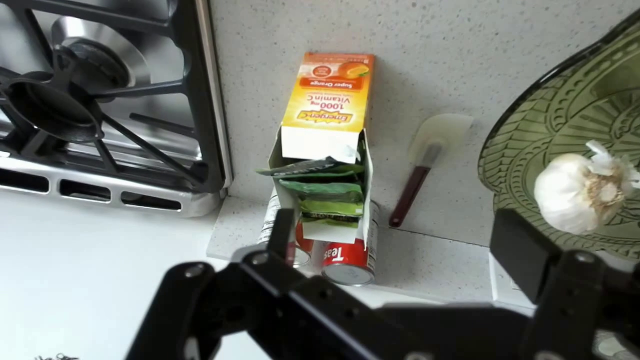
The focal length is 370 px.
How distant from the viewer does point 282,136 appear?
28.7 centimetres

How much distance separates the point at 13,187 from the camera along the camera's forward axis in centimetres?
52.8

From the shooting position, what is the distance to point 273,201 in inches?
19.77

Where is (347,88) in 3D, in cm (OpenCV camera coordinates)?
(2.1, -8.0, 31.8)

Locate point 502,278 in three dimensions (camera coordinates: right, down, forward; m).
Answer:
(0.272, 0.147, 0.556)

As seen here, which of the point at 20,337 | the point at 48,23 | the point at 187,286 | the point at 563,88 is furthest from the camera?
the point at 20,337

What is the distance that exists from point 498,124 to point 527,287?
137 mm

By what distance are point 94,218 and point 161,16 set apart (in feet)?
1.203

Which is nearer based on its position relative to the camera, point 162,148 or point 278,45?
point 278,45

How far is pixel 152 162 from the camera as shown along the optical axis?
507 millimetres

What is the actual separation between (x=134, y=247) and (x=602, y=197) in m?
0.562

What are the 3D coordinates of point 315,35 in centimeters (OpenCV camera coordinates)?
(-0.7, -13.5, 34.0)

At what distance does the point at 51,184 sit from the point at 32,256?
0.353 ft

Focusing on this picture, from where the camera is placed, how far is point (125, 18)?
1.009ft

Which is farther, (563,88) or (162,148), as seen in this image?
(162,148)

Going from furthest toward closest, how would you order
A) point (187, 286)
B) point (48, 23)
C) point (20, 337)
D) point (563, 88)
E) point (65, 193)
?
point (65, 193) > point (20, 337) > point (48, 23) > point (563, 88) > point (187, 286)

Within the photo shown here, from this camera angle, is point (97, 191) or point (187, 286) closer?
point (187, 286)

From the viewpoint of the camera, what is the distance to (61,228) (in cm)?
55.2

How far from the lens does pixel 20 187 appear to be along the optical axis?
529 millimetres

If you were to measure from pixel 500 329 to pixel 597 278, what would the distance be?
1.51 inches

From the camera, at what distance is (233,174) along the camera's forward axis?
54.2 centimetres

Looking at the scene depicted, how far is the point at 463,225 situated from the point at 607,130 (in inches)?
13.41

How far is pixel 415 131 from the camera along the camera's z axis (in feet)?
1.371
